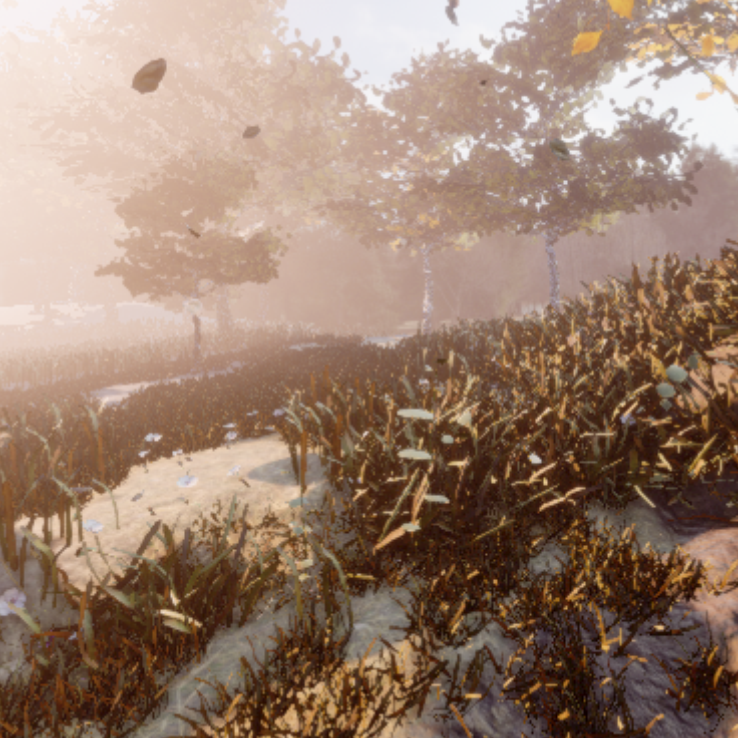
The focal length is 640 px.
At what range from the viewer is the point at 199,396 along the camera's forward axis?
61.1 ft

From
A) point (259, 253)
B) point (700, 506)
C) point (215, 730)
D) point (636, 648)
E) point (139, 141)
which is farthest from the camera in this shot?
point (139, 141)

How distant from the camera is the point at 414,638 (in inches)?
251

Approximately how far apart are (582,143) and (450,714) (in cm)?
2939

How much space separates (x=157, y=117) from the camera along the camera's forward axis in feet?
118

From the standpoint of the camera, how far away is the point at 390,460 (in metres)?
9.21

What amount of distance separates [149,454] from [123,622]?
5.38 metres

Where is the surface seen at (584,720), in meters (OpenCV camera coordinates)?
(1.72, 2.69, 5.43)

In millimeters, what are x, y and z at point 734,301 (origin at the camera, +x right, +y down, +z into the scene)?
(6266, -1158, 10412)

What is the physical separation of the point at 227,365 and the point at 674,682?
24.4 meters

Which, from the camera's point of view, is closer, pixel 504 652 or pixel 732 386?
pixel 504 652

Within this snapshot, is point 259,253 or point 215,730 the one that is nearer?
point 215,730

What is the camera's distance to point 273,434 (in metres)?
13.3

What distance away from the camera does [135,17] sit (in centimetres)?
3838

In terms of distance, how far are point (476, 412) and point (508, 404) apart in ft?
1.87

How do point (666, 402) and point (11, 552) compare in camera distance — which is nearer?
point (11, 552)

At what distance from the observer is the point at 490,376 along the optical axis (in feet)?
50.5

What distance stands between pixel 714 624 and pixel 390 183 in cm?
4156

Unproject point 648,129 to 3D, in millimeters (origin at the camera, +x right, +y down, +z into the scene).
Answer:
(14422, -12314, 30342)

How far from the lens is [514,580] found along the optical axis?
286 inches

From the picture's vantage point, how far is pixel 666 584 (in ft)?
21.2

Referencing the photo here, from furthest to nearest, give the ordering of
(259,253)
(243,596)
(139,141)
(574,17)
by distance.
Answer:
(139,141) > (574,17) > (259,253) > (243,596)

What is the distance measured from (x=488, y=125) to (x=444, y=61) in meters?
12.7
